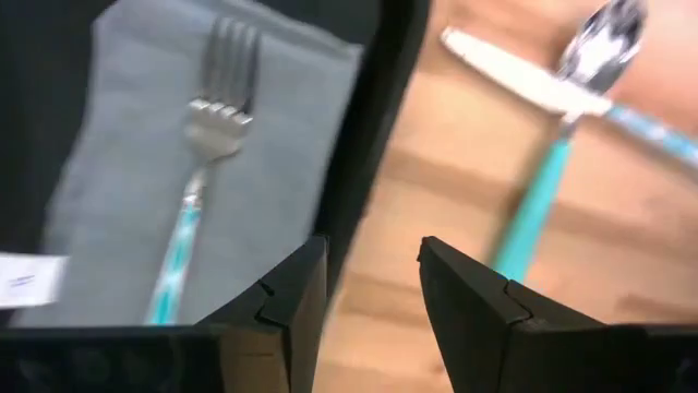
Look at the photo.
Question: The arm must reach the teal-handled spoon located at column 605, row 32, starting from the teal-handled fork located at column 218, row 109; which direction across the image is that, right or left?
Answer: right

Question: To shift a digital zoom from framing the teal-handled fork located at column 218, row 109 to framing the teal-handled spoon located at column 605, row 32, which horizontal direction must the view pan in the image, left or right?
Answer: right

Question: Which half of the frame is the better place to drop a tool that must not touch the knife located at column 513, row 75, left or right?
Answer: left

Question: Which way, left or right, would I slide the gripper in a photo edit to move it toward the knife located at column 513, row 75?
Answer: right

